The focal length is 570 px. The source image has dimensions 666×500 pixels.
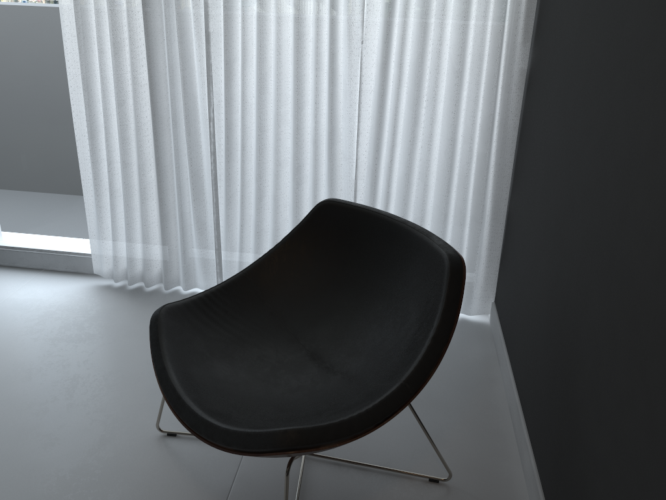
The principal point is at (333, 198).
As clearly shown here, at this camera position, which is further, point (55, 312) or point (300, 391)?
point (55, 312)

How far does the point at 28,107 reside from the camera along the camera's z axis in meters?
2.60

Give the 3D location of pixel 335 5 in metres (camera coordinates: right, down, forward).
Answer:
(0.01, -0.71, 2.13)

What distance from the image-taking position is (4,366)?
2.13 m

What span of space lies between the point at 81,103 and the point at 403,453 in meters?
1.88

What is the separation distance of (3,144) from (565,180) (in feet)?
8.05

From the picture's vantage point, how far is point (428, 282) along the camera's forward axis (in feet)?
5.35

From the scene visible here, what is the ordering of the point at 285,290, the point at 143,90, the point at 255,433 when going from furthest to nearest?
the point at 143,90 > the point at 285,290 > the point at 255,433

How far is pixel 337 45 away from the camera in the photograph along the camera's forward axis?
2208 millimetres

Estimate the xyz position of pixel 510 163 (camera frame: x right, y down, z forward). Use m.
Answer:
(0.70, -0.14, 2.27)

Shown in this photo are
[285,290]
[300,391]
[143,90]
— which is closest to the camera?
[300,391]

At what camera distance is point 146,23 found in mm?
2231

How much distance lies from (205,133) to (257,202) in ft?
1.18

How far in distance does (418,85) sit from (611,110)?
0.99m

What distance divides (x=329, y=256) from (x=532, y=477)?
880 millimetres

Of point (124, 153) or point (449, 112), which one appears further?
point (124, 153)

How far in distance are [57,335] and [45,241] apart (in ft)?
2.28

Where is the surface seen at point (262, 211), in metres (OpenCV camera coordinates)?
(-0.30, 0.05, 2.48)

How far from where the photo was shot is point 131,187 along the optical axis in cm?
254

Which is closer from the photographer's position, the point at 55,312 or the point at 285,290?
the point at 285,290

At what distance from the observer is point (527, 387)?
1805 millimetres

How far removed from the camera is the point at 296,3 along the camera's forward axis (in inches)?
83.9

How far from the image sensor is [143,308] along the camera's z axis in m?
2.54
